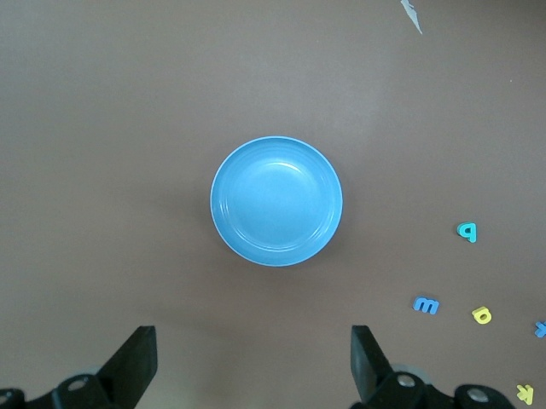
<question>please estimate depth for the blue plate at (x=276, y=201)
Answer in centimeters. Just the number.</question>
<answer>51.0</answer>
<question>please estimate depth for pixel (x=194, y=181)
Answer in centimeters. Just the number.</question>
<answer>51.7</answer>
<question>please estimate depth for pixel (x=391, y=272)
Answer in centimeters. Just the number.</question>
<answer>53.3</answer>
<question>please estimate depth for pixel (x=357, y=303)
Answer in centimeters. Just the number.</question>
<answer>54.4</answer>
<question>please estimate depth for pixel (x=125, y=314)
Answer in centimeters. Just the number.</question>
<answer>56.3</answer>
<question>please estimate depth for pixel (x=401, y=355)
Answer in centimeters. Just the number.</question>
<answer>56.0</answer>
